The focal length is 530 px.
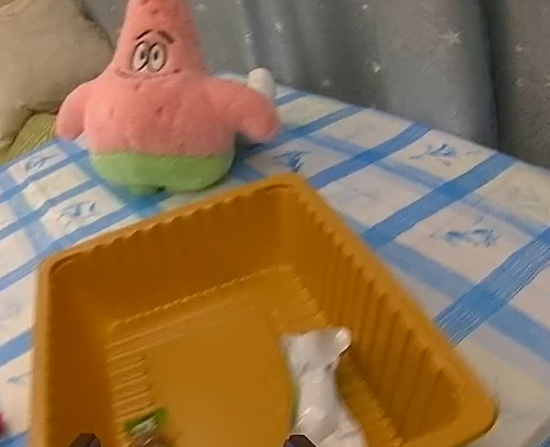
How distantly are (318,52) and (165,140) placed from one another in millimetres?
420

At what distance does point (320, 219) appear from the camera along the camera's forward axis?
1.215 feet

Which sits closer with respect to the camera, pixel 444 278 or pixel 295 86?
pixel 444 278

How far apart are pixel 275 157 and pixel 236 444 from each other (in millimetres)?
389

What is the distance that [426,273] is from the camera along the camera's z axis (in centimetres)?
40.6

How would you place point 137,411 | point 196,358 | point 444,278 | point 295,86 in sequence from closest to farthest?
point 137,411 < point 196,358 < point 444,278 < point 295,86

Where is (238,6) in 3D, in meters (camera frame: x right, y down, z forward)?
(-0.052, -0.380, 0.884)

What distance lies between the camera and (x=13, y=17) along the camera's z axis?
1382 mm

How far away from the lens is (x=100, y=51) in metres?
1.46

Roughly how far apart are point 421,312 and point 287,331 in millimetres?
127

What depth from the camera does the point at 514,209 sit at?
0.46 m

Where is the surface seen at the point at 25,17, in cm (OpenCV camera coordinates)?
(-70.5, -64.5, 139.7)

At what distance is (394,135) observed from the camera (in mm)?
627

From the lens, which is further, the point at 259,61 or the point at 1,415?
the point at 259,61

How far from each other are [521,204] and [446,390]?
292 mm

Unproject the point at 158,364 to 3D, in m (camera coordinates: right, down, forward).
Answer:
(-0.082, 0.100, 0.365)

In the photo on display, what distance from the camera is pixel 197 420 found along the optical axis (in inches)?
12.46

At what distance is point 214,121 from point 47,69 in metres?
1.05

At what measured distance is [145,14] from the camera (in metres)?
0.52

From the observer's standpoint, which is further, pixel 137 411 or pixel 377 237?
pixel 377 237

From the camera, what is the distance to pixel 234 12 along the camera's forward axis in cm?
90.9

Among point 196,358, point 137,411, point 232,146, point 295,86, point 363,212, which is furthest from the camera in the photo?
point 295,86

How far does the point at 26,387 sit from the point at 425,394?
300 millimetres
